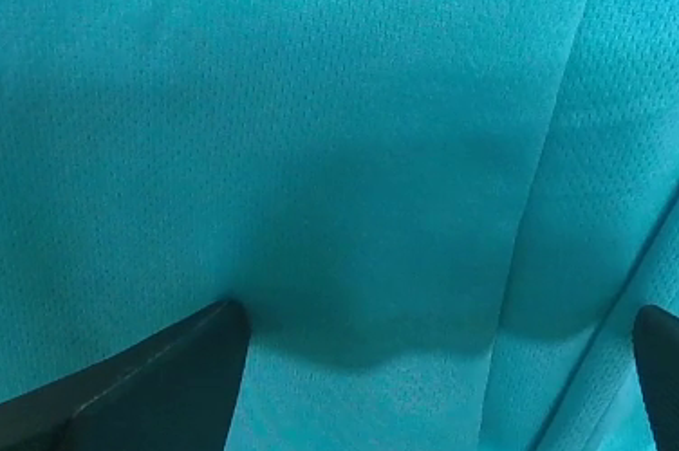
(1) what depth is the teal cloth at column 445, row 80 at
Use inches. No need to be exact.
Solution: 5
